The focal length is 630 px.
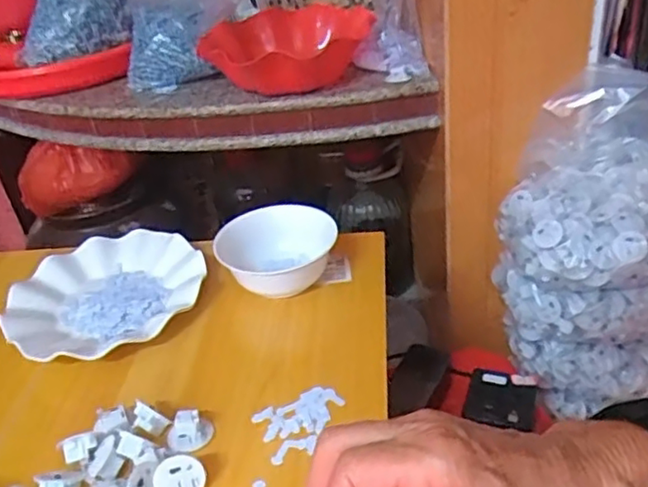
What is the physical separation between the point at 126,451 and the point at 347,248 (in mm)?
295

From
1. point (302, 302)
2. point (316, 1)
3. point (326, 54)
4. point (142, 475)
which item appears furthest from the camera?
point (316, 1)

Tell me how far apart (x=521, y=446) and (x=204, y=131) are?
641 millimetres

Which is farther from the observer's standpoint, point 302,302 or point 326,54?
point 326,54

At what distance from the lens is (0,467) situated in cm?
46.9

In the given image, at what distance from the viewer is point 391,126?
79.8 cm

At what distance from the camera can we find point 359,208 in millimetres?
1168

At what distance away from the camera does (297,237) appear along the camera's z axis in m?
0.63

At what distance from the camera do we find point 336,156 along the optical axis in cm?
128.6

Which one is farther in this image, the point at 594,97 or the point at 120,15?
the point at 120,15

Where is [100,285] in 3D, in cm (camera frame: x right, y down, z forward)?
(-22.6, 4.2, 63.6)

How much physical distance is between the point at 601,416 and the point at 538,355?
0.47 metres

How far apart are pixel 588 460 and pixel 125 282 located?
480 millimetres

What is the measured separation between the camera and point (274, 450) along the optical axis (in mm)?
449

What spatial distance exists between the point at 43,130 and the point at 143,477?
0.68 meters

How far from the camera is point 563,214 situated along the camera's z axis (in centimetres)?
68.8

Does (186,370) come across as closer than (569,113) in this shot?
Yes

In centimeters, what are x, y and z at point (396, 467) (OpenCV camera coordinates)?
(3.1, 9.6, 27.0)

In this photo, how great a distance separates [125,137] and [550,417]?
2.211 ft

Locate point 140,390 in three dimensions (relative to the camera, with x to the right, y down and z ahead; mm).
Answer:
(-150, 120, 515)

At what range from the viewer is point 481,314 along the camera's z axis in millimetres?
942

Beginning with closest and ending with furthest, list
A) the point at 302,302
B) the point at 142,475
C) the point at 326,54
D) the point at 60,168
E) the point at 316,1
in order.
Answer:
the point at 142,475 → the point at 302,302 → the point at 326,54 → the point at 316,1 → the point at 60,168

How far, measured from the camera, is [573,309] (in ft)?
2.32
